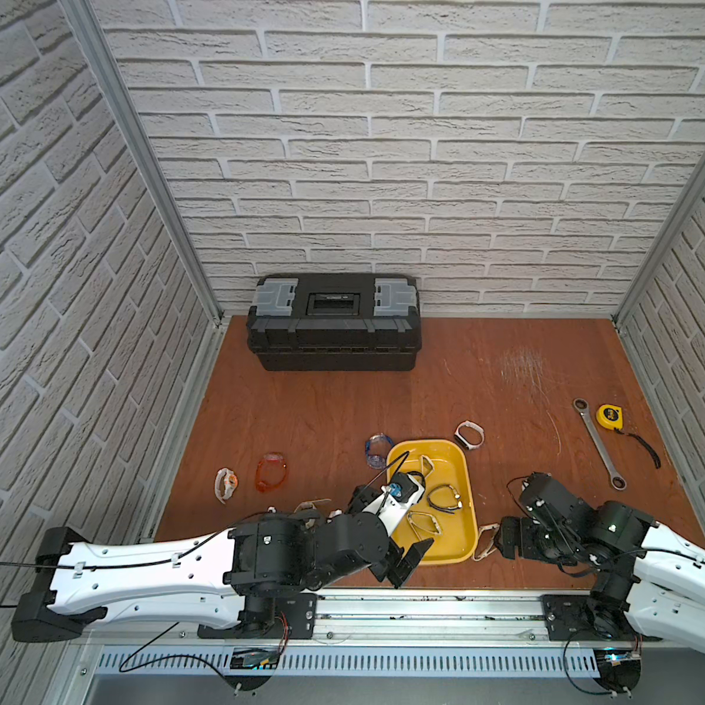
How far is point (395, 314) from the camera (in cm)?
99.3
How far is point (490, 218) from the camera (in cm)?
104.0
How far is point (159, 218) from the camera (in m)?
0.983
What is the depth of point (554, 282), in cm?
119.5
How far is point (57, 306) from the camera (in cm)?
68.1
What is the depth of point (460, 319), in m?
1.240
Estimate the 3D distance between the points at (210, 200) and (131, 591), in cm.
84.1
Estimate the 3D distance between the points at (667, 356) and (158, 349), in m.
1.236
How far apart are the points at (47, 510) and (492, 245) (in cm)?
105.0
